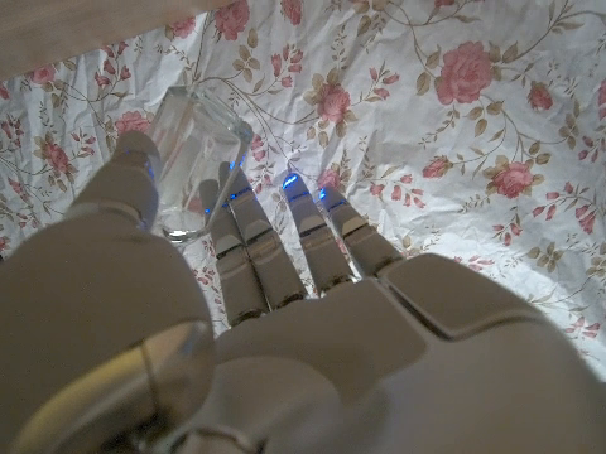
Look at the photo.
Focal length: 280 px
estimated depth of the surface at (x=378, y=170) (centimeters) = 50.5
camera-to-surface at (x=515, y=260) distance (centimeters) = 54.4
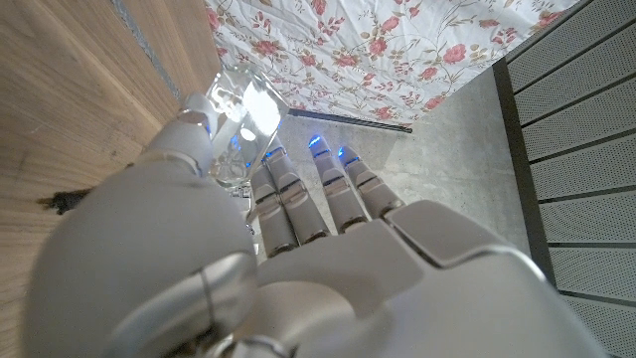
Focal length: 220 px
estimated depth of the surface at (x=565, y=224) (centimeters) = 105.0
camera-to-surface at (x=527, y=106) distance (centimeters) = 123.6
